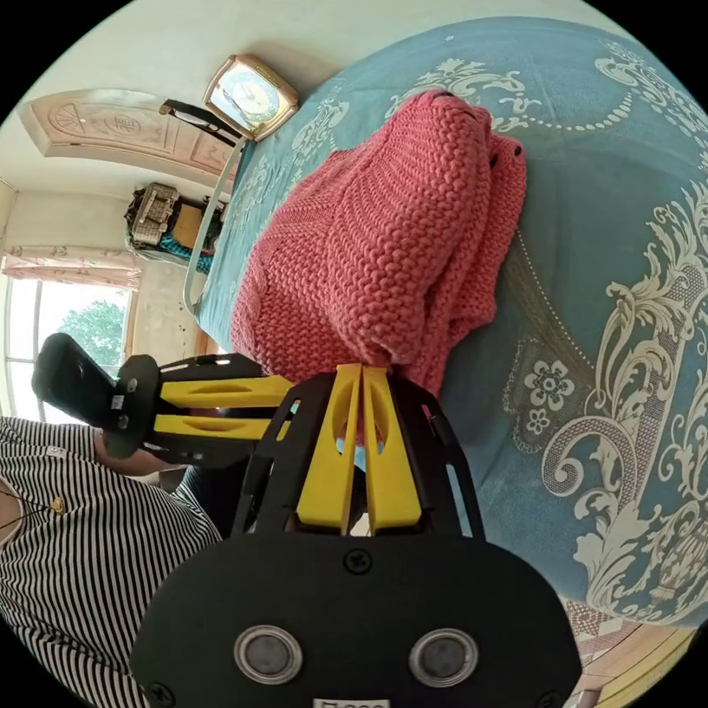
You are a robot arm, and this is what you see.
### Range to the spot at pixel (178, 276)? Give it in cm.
Around 241.7cm

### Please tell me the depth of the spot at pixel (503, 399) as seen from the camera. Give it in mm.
Around 174mm

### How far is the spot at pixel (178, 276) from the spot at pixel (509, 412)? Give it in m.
Around 3.318m

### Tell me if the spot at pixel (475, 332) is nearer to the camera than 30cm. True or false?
True

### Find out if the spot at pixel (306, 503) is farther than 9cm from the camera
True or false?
False

